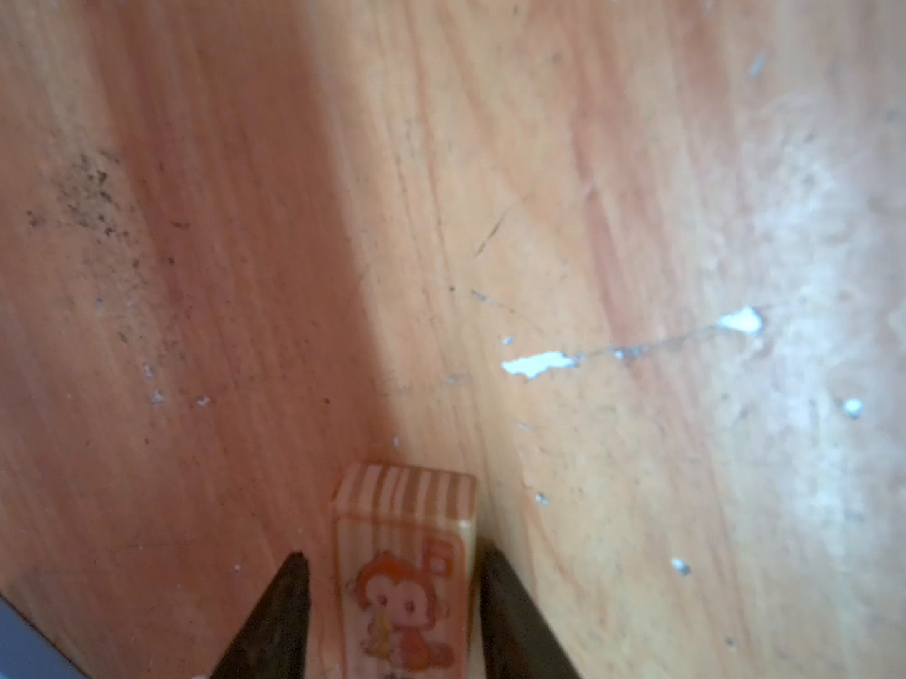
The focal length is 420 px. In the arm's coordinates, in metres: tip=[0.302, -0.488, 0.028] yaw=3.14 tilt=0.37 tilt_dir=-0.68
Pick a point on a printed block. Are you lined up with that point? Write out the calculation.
Printed block: pixel (403, 597)
Spot straight below the gripper: (395, 572)
Offset right in the picture: about 0.005 m
Offset up in the picture: about 0.005 m, after correcting for the viewing angle (in raw pixels, the point is below the landing spot)
Picture right, in the arm's axes = (cos(yaw), sin(yaw)) = (cos(3.14), sin(3.14)) = (-1.000, 0.002)
Picture up, in the arm's axes = (-sin(yaw), cos(yaw)) = (-0.002, -1.000)
Move = offset right * picture right + offset up * picture up = 0.005 * (-1.000, 0.002) + 0.005 * (-0.002, -1.000) = (-0.005, -0.005) m
Goal = tip + move = (0.302, -0.488) + (-0.005, -0.005) = (0.297, -0.493) m
Distance to move = sqrt((-0.005)^2 + (-0.005)^2) = 0.007 m
Lined up (within 0.02 m)? 0.007 < 0.02, so yes
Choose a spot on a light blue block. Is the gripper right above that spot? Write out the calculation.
Light blue block: pixel (15, 668)
Spot straight below the gripper: (395, 572)
Offset right in the picture: about -0.134 m
Offset up in the picture: about -0.064 m
Picture right, in the arm's axes = (cos(yaw), sin(yaw)) = (cos(3.14), sin(3.14)) = (-1.000, 0.002)
Picture up, in the arm's axes = (-sin(yaw), cos(yaw)) = (-0.002, -1.000)
Move = offset right * picture right + offset up * picture up = -0.134 * (-1.000, 0.002) + (-0.064) * (-0.002, -1.000) = (0.134, 0.064) m
Goal = tip + move = (0.302, -0.488) + (0.134, 0.064) = (0.436, -0.424) m
Distance to move = sqrt(0.134^2 + 0.064^2) = 0.148 m
Lined up (within 0.02 m)? 0.148 >= 0.02, so no
